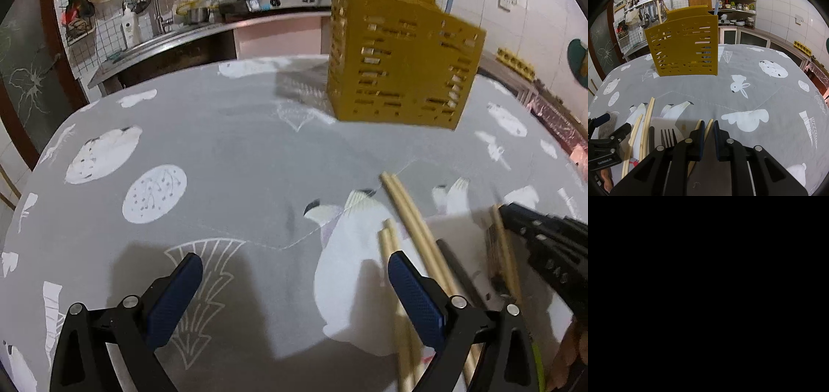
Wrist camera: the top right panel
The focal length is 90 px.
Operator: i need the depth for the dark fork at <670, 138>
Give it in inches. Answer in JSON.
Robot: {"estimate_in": 4.5}
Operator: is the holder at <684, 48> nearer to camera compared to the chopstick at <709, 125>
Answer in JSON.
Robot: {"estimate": false}
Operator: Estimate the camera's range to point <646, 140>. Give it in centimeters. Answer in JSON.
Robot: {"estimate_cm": 10.7}
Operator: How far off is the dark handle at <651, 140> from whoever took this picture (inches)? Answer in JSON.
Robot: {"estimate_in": 4.3}
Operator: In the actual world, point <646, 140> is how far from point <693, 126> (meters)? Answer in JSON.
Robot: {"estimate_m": 0.079}
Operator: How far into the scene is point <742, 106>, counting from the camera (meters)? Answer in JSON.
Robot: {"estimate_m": 0.145}
